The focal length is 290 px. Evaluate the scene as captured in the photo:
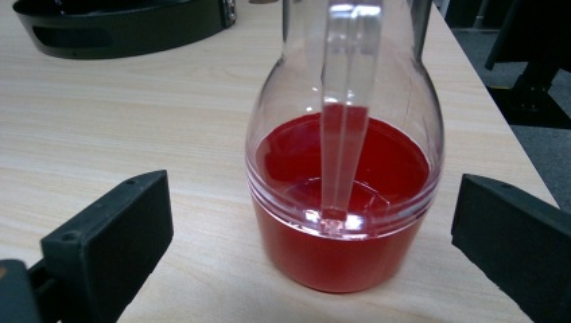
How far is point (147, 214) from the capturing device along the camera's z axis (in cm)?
7.4

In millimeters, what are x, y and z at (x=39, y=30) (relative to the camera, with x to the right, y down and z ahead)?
(-248, -132, 294)

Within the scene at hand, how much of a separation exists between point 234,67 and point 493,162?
0.21m

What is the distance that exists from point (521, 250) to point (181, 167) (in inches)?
5.92

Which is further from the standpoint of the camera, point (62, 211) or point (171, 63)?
point (171, 63)

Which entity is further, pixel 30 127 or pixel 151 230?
pixel 30 127

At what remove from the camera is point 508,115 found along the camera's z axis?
3.992ft

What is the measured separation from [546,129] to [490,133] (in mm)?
1356

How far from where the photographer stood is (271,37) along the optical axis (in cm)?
32.5

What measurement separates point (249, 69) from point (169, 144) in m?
0.12

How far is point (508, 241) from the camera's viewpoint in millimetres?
70

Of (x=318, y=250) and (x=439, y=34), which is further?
(x=439, y=34)

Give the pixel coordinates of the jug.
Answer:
(342, 175)

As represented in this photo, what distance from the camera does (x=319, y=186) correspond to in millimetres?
79

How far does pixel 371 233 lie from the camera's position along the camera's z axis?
0.267ft

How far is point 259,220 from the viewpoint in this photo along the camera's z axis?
103mm

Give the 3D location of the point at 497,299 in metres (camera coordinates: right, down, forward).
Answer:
(0.076, 0.050, 0.104)

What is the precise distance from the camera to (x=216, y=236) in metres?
0.13
